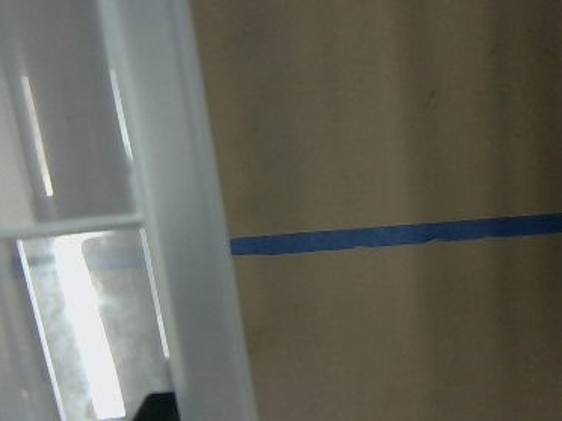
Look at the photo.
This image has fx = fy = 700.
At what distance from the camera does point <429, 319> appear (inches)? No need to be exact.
About 13 inches.
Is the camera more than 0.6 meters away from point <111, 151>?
nope
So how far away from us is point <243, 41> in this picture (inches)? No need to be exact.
I'd estimate 12 inches.
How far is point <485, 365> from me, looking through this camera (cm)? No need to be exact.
Looks like 35 centimeters.
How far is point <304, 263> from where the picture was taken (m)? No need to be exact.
0.34 meters from the camera.
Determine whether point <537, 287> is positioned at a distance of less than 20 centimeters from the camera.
nope
